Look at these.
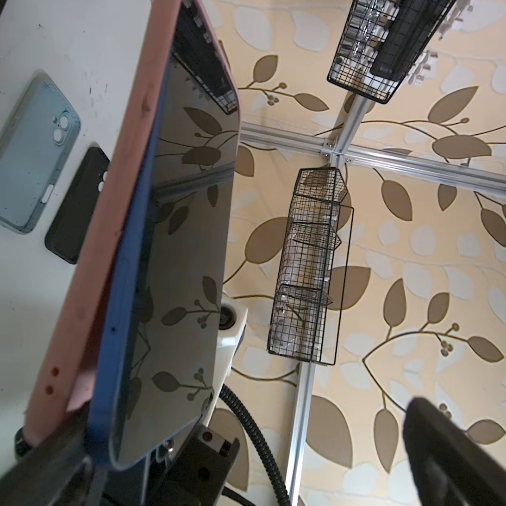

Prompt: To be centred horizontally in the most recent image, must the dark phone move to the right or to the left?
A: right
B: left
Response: A

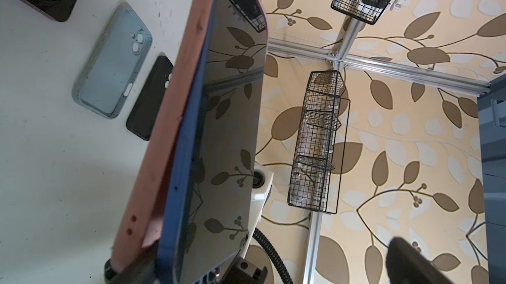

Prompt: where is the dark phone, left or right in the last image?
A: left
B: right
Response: A

